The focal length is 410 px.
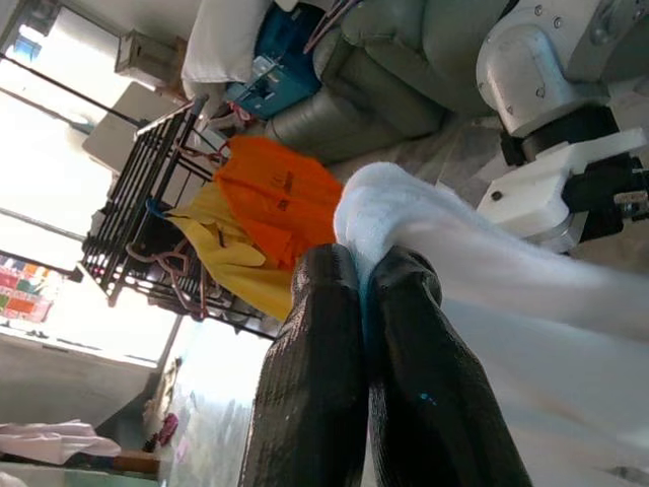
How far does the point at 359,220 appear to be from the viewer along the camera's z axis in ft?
0.30

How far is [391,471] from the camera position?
62 millimetres

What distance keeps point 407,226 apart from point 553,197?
0.423 ft

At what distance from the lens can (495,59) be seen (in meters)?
0.24

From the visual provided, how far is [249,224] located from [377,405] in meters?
0.82

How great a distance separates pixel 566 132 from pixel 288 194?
29.20 inches

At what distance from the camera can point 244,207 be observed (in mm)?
881

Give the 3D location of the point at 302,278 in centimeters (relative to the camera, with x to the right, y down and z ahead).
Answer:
(-0.5, 0.7, 7.9)

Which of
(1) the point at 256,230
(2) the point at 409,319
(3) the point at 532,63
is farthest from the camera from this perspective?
(1) the point at 256,230

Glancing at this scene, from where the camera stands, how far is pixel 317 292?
0.229ft

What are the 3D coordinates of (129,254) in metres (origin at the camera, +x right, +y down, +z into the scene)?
(-0.436, 0.022, 0.902)

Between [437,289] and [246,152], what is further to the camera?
[246,152]

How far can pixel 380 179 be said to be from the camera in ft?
0.31

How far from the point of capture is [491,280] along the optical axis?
12.0 cm

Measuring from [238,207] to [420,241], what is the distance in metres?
0.81

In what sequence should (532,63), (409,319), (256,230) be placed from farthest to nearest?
(256,230), (532,63), (409,319)

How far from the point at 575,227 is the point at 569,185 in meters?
0.02

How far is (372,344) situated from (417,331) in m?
0.01

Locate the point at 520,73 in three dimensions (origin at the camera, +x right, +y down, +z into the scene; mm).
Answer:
(110, -98, 234)

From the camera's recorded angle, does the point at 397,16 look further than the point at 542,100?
Yes

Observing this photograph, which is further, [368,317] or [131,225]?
[131,225]

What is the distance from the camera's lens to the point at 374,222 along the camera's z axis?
0.09 meters

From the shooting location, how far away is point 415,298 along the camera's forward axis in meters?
0.07
